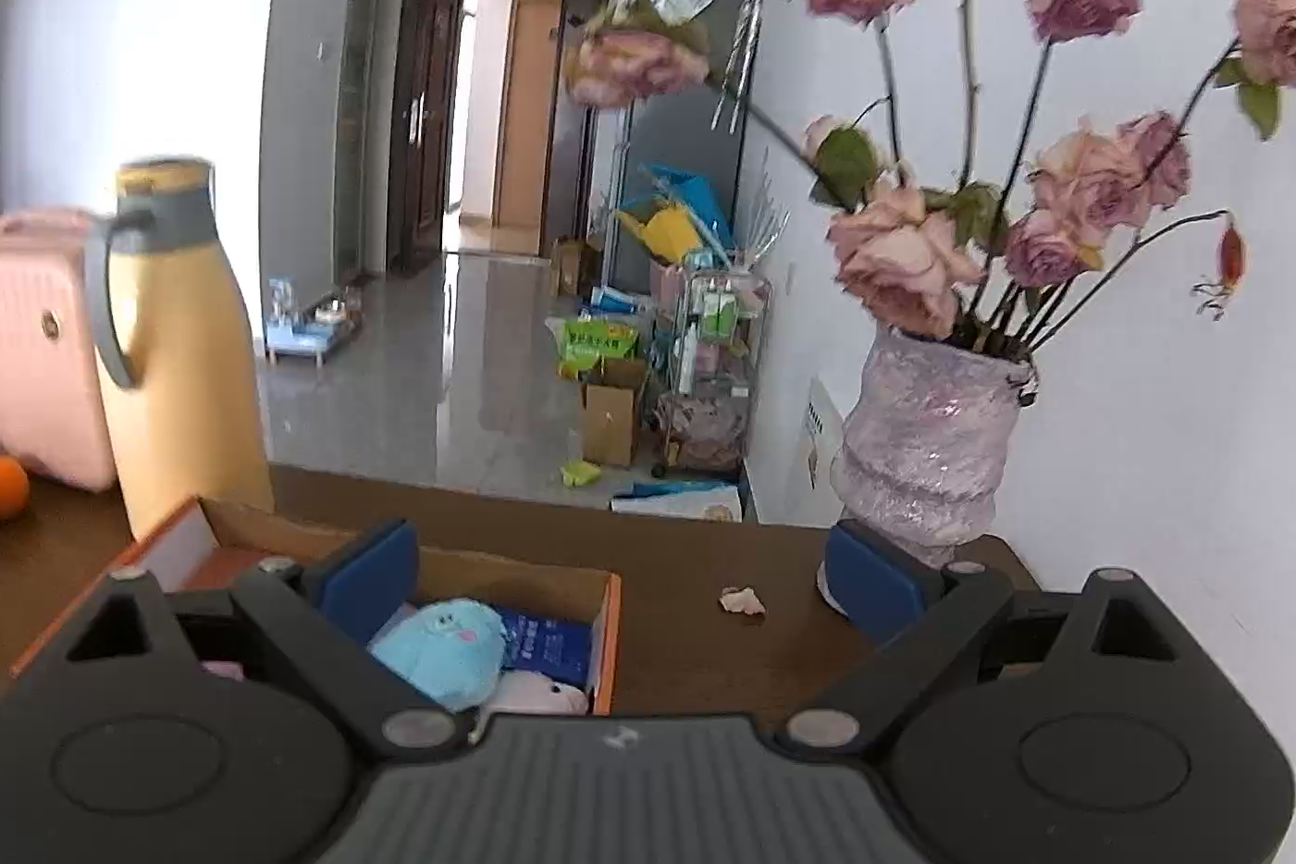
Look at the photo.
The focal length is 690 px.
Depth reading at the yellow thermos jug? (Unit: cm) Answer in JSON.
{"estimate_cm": 42}
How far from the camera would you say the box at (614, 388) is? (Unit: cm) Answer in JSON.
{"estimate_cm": 220}
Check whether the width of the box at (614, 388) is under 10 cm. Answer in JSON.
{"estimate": false}
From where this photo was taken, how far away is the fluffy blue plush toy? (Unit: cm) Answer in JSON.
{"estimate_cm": 36}
